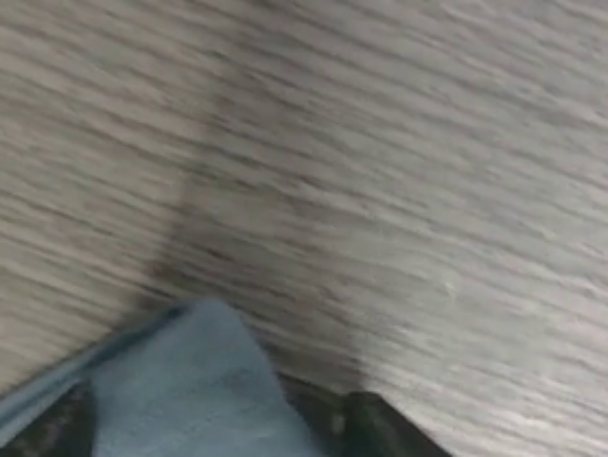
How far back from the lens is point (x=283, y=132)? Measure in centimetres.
13.8 cm
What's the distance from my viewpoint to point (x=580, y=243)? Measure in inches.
5.8 in
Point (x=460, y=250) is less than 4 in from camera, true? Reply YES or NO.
NO
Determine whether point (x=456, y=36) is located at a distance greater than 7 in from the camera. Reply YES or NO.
NO
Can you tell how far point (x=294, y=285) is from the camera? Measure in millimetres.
145 mm
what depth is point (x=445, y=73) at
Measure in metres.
0.137 m
